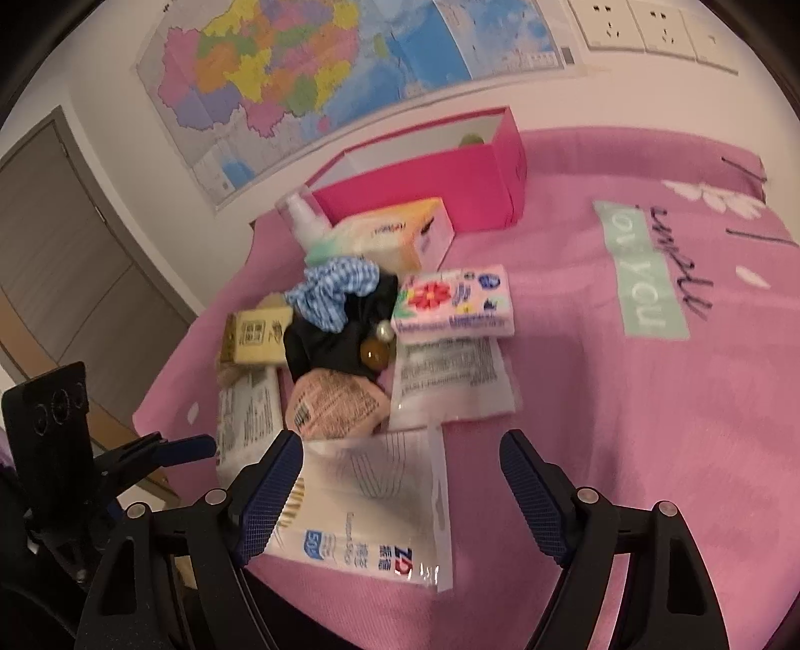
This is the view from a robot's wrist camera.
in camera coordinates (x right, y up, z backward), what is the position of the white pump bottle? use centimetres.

[-10.7, 15.0, -30.5]

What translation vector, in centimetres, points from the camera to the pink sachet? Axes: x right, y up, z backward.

[-4.5, -3.3, -20.1]

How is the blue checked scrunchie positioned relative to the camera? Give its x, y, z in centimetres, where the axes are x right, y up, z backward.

[-4.7, 4.1, -20.3]

